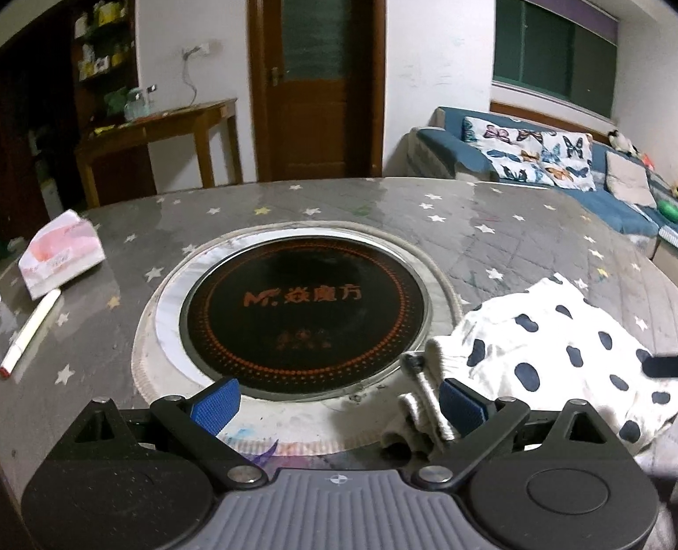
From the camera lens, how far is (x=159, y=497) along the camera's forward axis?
0.044 m

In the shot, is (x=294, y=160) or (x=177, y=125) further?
(x=294, y=160)

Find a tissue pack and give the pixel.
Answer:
(61, 257)

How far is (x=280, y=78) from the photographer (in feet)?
6.618

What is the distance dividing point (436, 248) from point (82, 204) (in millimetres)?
3152

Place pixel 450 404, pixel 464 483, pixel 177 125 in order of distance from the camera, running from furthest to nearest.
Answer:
pixel 177 125 > pixel 450 404 > pixel 464 483

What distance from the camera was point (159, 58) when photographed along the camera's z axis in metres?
1.608

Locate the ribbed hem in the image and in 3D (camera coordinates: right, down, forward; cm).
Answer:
[426,401], at (4.7, 6.8, 16.1)

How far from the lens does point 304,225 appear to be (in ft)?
1.400

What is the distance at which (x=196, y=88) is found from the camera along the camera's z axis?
1.785 meters

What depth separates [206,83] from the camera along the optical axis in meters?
1.778

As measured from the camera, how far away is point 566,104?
7.217 feet

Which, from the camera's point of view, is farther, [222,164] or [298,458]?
[222,164]

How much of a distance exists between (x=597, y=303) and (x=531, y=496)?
1.174 ft

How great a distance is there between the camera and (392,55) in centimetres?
176.0

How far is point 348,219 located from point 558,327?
300mm

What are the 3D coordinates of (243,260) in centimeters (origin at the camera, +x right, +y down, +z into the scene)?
(-10.9, -1.8, 36.2)

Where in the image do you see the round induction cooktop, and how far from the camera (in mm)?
(303, 318), 282 mm

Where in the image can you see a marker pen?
[28,333]

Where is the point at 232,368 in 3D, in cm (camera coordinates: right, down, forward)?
(-8.2, 7.1, 23.4)

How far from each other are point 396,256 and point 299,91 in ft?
7.160
